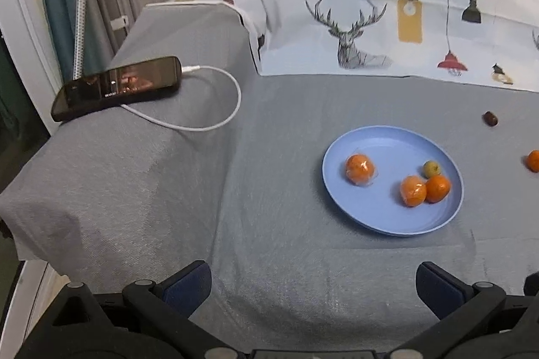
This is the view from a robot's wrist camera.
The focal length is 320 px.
1. If someone said the small yellow-green fruit at pixel (432, 169) is to the right of the phone in this photo, would they be right?
yes
2. With x increasing rightward, is the step dx from the image centre to the deer-print cloth at pixel (409, 32) positive?
yes
3. When shrinking the frame from the right edge only, which survives the crop longest, the phone or the dark date?
the phone
4. Sorting by position in the frame with the lowest in the image listed first, which of the phone or the small yellow-green fruit at pixel (432, 169) comes first?
the small yellow-green fruit
5. If you moved straight from the lens to each object at the same pace, which trip, to the dark date or the phone, would be quicker?
the phone
6. Should the camera pan right to bring the dark date to the centre of the shot?
yes
